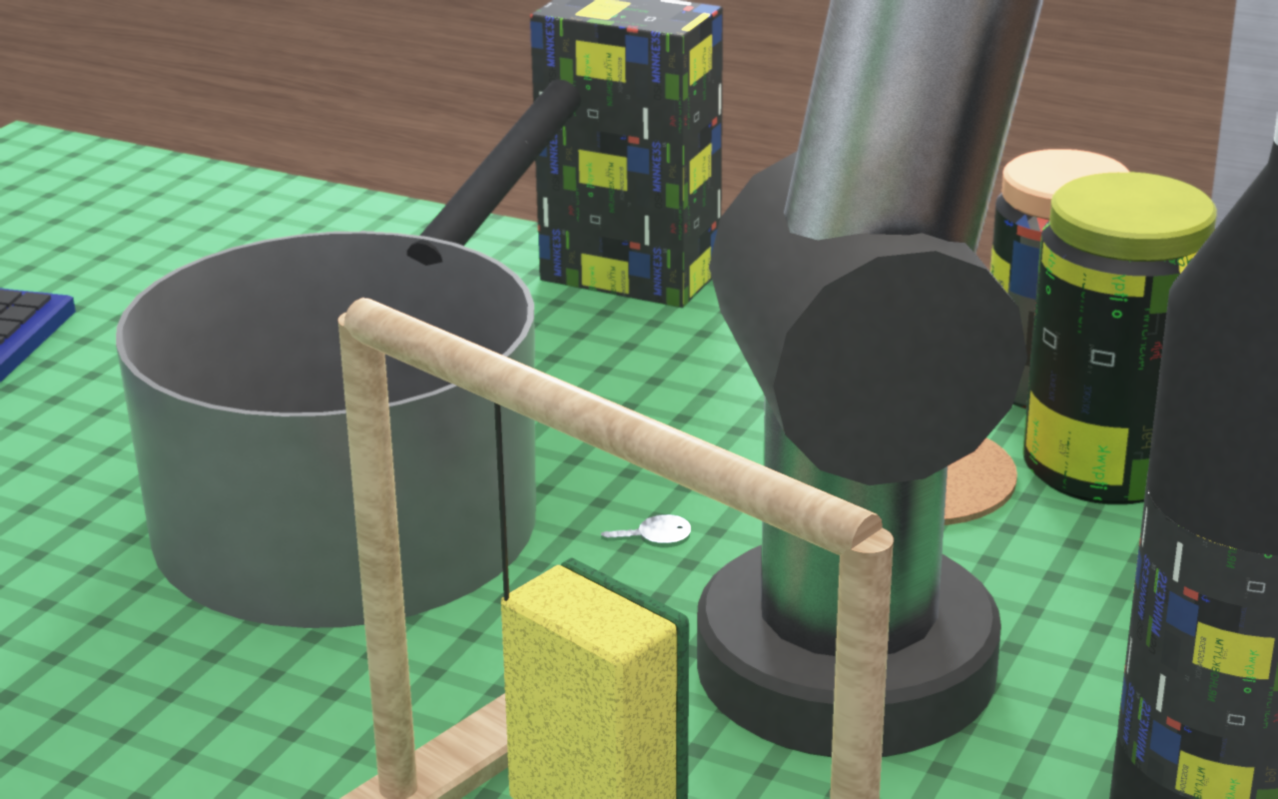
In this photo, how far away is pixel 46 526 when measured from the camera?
1.088 meters

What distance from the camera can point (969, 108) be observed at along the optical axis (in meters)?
0.809

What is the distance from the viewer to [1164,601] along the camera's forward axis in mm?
804

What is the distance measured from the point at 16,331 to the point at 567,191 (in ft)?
1.095

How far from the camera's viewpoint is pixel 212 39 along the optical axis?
12.509ft

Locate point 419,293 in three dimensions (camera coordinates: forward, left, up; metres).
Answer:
(1.129, 0.115, 0.056)

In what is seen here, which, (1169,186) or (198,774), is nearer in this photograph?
(198,774)

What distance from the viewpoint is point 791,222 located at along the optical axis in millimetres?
856

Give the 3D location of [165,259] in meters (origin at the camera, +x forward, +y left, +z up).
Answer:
(1.370, 0.302, 0.089)

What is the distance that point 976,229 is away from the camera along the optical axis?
0.845m

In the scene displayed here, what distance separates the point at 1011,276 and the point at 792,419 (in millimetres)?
350

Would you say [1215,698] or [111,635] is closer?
[1215,698]

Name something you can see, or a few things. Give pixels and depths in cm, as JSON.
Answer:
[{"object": "pot", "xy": [288, 476], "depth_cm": 96.4}, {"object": "jar", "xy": [1105, 328], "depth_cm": 104.3}]

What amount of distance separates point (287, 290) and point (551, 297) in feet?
0.750

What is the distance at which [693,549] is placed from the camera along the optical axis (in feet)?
3.484

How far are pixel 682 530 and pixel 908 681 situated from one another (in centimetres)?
19.7

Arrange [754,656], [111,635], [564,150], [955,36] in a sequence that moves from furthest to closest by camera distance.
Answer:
[564,150] → [111,635] → [754,656] → [955,36]

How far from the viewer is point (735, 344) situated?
1257 millimetres
